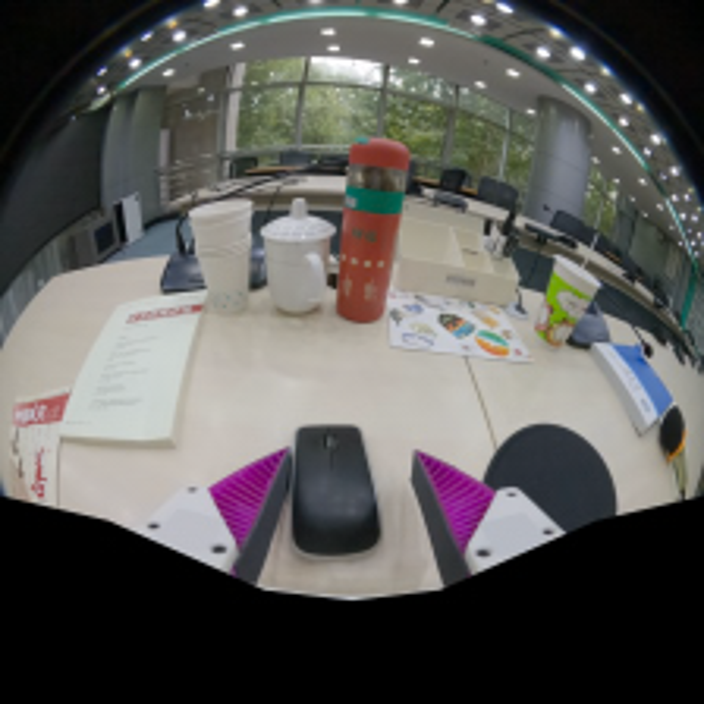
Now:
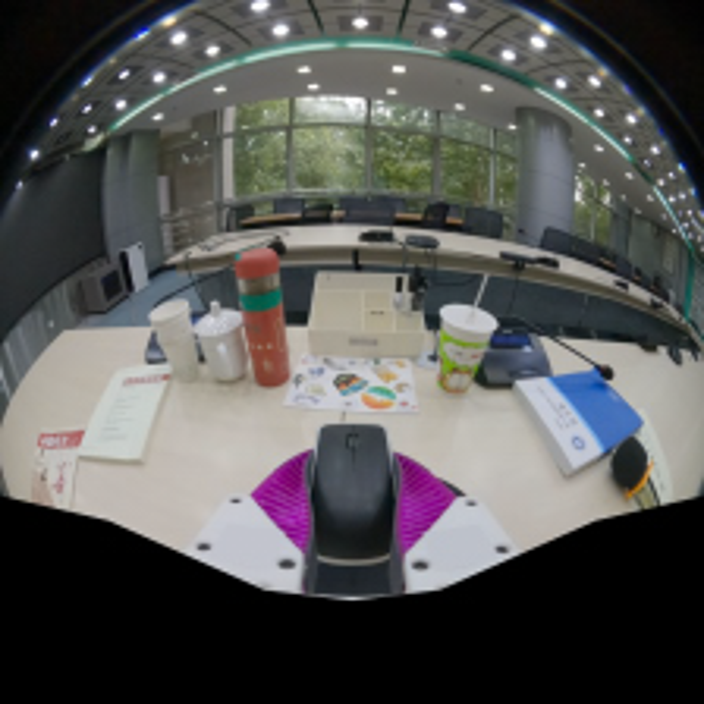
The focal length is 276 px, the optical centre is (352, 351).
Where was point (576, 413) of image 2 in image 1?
[638, 380]
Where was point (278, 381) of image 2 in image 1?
[374, 315]
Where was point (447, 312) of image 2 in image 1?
[562, 261]
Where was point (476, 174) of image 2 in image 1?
[483, 149]
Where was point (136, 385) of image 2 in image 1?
[150, 321]
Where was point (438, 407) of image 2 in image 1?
[546, 358]
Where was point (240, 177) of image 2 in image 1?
[241, 133]
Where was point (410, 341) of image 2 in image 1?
[505, 286]
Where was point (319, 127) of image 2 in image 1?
[331, 87]
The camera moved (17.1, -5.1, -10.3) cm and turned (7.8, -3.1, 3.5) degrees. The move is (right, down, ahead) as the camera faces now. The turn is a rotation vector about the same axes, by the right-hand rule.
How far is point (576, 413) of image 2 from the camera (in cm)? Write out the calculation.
In image 1: (638, 380)
Lens distortion: too large to triangulate
Depth: about 34.7 cm
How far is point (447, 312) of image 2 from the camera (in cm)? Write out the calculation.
In image 1: (562, 261)
Lens distortion: too large to triangulate
Depth: about 39.9 cm
